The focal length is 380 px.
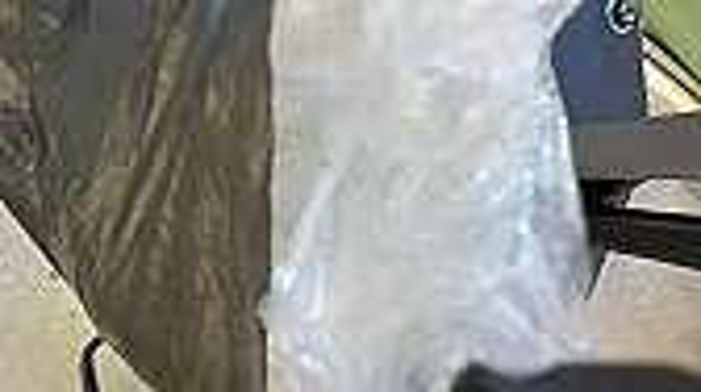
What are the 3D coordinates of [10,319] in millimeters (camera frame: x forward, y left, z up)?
(549, 494, -179)

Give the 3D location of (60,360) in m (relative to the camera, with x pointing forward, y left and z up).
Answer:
(0.565, 0.433, -0.247)

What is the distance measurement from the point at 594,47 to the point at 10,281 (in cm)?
87.5

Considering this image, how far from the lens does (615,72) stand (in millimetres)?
506

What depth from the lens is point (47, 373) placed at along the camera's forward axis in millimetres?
558

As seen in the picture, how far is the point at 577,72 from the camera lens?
18.77 inches

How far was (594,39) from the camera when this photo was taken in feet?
1.61

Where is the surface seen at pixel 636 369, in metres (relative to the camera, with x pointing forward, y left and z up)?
(0.064, -0.049, -0.029)

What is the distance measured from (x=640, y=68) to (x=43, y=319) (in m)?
0.94

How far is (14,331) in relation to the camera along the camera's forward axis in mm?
550

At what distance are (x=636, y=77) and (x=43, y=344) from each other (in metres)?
0.93

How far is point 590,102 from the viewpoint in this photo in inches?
19.12

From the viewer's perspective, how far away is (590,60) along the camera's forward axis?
0.49 m

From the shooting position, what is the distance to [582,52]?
0.48 m

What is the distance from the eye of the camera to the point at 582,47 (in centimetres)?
48.1
